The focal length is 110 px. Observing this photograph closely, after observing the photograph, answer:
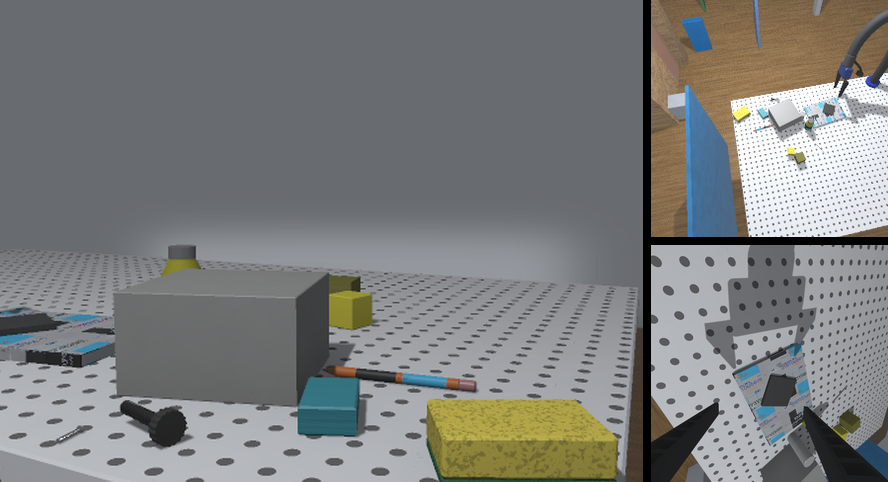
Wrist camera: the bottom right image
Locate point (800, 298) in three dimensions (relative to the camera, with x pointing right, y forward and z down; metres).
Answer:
(0.063, 0.226, -0.130)

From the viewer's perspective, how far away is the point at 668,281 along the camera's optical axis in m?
0.141

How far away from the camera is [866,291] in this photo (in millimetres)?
302

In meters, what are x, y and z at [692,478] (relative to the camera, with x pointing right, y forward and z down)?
(-0.735, 1.070, 1.096)

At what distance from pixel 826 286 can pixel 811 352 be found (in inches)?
5.79

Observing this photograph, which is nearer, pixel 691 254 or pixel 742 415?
pixel 691 254

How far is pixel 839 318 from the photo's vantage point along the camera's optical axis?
28.7 cm

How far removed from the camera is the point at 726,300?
0.173 m

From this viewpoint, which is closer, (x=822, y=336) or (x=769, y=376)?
(x=769, y=376)

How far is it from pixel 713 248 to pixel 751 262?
5.2 centimetres

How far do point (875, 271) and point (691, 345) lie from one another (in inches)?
18.49

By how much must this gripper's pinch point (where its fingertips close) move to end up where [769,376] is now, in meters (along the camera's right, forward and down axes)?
(0.010, 0.093, -0.031)

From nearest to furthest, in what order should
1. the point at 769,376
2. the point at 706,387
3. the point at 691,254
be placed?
the point at 691,254 → the point at 706,387 → the point at 769,376

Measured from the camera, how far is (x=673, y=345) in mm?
161

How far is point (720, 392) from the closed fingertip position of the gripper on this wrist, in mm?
108

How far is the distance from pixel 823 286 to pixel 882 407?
0.755 m

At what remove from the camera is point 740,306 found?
0.602 feet

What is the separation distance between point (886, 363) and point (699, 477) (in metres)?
1.700

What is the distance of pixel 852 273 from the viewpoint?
0.264 meters

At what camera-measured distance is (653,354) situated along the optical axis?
0.507ft

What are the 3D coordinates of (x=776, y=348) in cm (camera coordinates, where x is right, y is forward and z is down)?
(1.4, 23.4, -3.1)

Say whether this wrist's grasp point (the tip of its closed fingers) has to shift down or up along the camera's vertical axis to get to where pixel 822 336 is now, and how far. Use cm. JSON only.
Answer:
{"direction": "up", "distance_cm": 12.6}

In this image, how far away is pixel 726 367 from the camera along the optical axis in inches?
7.92

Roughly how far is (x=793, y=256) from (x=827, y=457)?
0.281 metres

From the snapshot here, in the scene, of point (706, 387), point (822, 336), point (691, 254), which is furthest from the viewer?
point (822, 336)

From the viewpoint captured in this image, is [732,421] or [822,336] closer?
[732,421]
